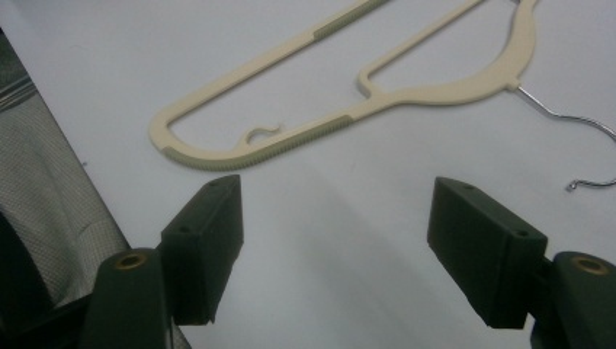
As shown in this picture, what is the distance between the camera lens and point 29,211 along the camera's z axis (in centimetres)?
24.8

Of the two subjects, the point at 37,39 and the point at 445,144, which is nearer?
the point at 445,144

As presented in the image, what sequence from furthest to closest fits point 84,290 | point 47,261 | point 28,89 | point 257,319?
1. point 28,89
2. point 47,261
3. point 84,290
4. point 257,319

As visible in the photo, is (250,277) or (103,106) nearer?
(250,277)

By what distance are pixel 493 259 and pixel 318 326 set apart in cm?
10.6

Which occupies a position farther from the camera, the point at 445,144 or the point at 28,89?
the point at 28,89

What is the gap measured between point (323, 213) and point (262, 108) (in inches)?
3.31

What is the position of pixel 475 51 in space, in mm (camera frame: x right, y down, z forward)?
(120, -88, 224)

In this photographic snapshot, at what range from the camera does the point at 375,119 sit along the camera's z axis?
8.00 inches

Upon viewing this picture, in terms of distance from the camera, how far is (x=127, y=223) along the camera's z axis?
18.1 centimetres

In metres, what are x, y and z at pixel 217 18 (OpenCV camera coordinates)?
(-0.074, -0.127, 0.256)

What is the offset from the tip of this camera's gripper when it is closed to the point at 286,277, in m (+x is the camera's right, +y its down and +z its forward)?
(-0.020, 0.047, 0.052)

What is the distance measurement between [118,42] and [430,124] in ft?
0.80

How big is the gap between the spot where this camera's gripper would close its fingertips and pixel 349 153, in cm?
8.6

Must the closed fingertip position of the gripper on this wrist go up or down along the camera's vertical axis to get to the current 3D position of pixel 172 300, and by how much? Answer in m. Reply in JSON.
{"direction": "down", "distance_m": 0.021}

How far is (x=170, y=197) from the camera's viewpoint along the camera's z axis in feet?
0.61

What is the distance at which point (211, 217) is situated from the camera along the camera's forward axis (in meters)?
0.08

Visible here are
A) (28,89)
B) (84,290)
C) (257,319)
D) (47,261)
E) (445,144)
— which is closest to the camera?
(257,319)

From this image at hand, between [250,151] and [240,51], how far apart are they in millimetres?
91

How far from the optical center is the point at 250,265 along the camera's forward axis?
16.8cm

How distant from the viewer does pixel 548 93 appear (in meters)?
0.20

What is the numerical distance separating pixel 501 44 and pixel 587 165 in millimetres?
101

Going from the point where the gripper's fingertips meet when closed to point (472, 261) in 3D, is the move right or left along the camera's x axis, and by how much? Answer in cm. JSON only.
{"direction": "right", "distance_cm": 3.3}

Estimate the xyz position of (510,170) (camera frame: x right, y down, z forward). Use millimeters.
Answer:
(119, -2, 183)

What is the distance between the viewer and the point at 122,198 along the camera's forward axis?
188 mm

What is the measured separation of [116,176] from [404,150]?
0.585 feet

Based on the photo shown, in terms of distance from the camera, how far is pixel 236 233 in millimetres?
94
